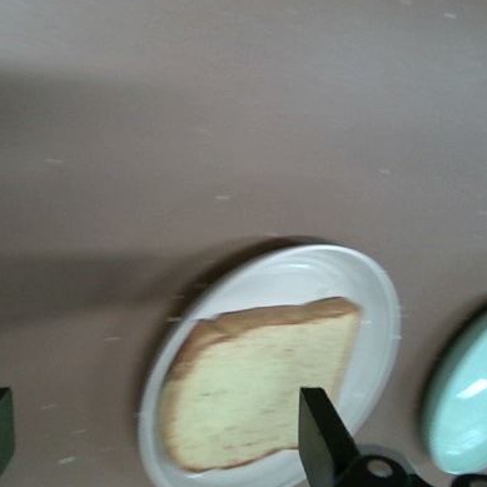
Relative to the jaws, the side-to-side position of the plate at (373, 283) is fourteen centimetres to the right.
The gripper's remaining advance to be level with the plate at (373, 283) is seventeen centimetres.
